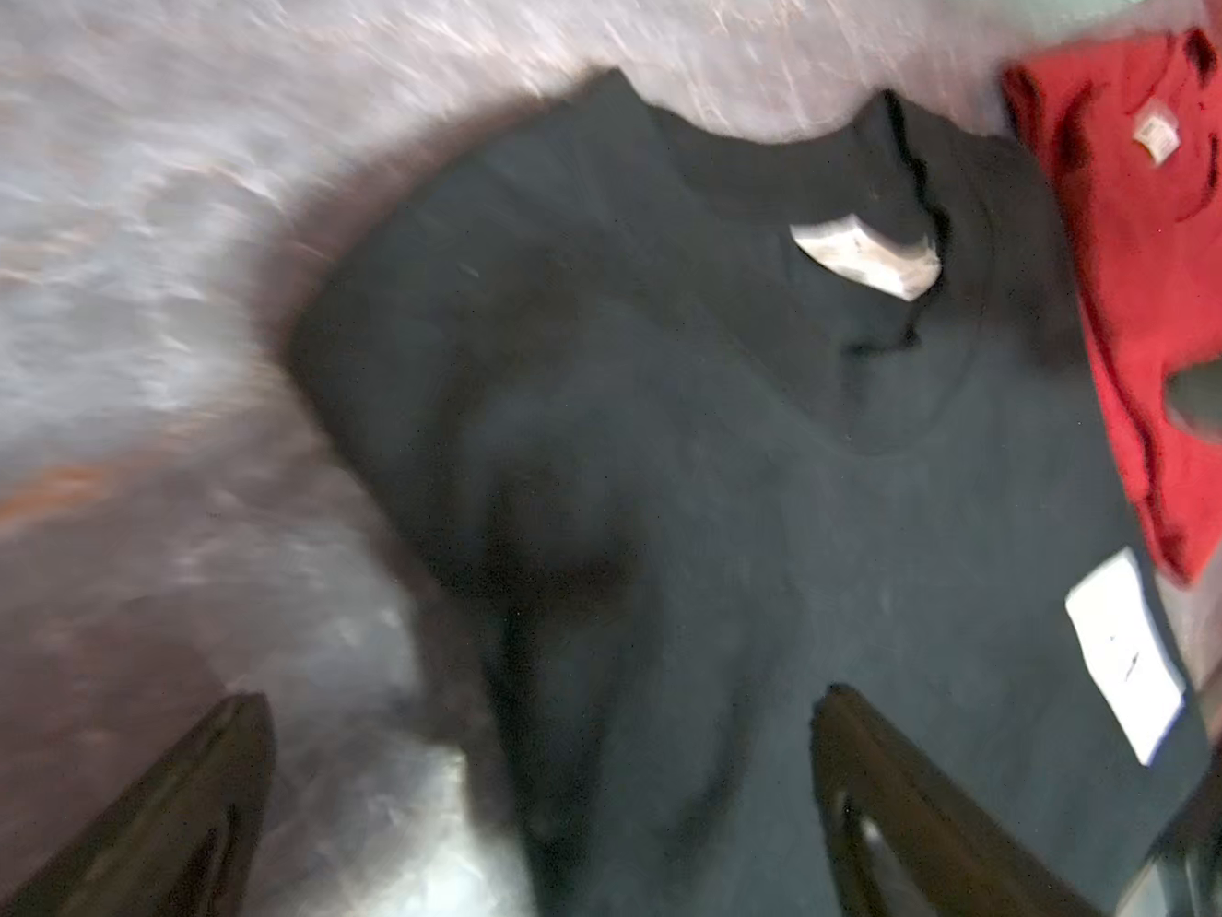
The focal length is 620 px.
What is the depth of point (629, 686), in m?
0.126
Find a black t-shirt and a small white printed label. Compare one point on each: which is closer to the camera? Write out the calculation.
Black t-shirt: pixel (738, 484), depth ≈ 14.5 cm
Small white printed label: pixel (1131, 668), depth ≈ 23.5 cm
Compare the depths: 14.5 < 23.5
Closer: black t-shirt
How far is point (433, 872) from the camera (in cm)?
11.5
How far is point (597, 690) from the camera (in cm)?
12.3
